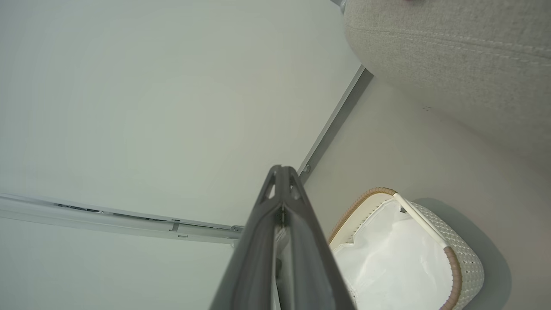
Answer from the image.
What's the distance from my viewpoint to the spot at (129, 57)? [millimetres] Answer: 569 mm
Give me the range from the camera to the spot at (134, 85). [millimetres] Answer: 616 mm
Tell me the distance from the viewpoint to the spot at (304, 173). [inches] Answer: 39.5 in
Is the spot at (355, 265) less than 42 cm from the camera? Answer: No
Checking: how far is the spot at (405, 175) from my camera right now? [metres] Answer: 0.560 m
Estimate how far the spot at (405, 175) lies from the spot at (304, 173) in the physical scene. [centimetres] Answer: 49.1 cm
